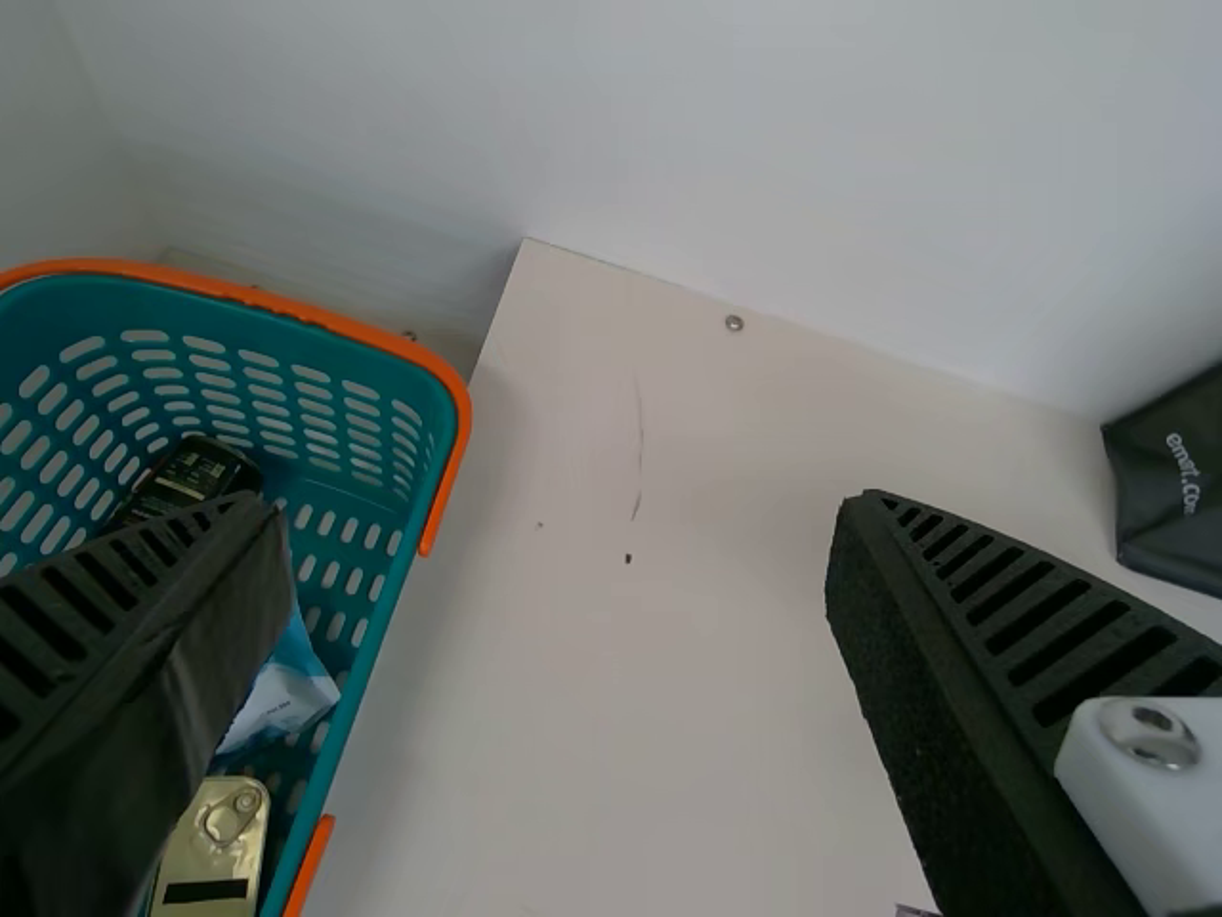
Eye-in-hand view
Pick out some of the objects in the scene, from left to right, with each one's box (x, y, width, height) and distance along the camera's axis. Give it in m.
- teal plastic basket: [0, 262, 470, 653]; 0.522 m
- black electronic device: [101, 436, 162, 99]; 0.508 m
- blue white plastic packet: [216, 604, 124, 151]; 0.474 m
- black fabric pouch: [1102, 367, 120, 231]; 0.542 m

